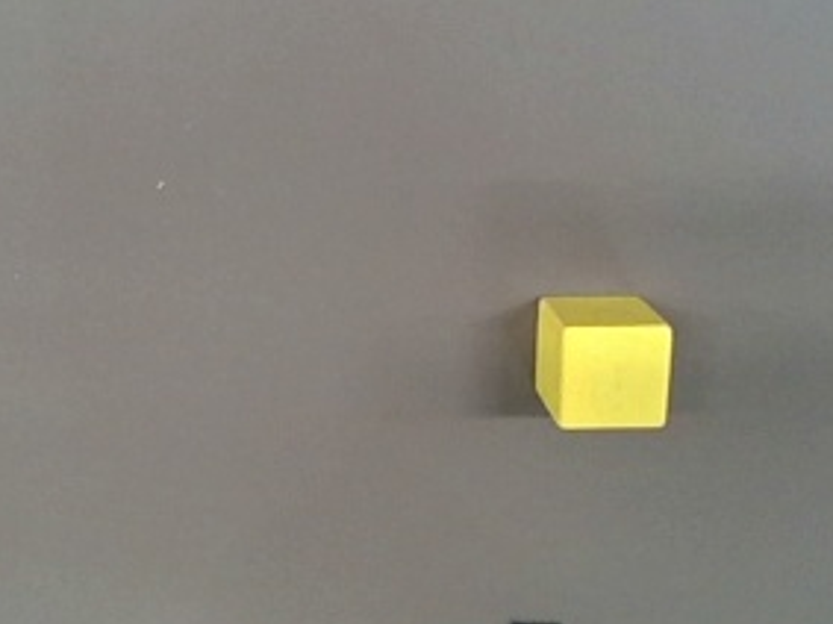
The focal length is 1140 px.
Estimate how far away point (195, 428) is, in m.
0.577
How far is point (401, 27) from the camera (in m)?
0.526
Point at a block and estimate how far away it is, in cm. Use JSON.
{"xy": [604, 363], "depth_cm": 51.4}
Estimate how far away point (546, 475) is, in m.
0.579
